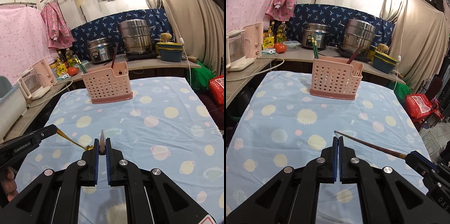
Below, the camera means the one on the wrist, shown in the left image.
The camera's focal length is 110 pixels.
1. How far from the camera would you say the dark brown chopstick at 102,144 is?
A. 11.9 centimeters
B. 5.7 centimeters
A
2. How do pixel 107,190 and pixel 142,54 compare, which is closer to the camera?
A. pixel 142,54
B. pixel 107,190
B
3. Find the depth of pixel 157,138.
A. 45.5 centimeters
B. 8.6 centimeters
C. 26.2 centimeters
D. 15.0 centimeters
C
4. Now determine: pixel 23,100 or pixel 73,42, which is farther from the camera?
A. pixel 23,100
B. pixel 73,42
B
